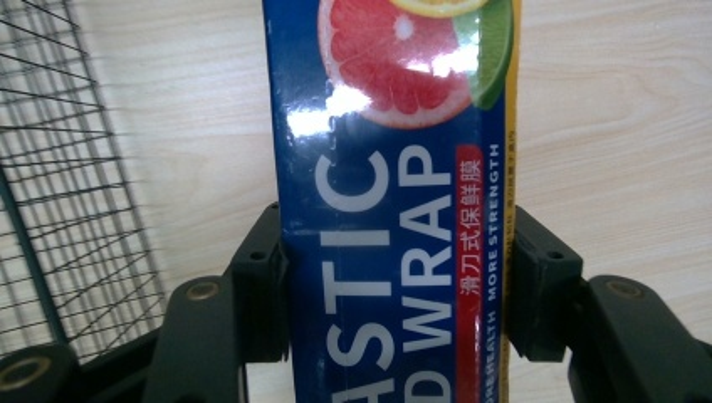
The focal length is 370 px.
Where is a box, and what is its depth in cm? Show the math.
Pixel: (393, 71)
Edge pixels: (281, 201), (513, 201)
Span in pixels = 513 - 281 = 232 px
Real span ≈ 4.7 cm
Depth = focal length * real span / span in pixels = 370 * 4.7 / 232 = 7.5 cm
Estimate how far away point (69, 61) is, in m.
0.183
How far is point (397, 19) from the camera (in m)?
0.067
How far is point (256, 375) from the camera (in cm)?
22.1
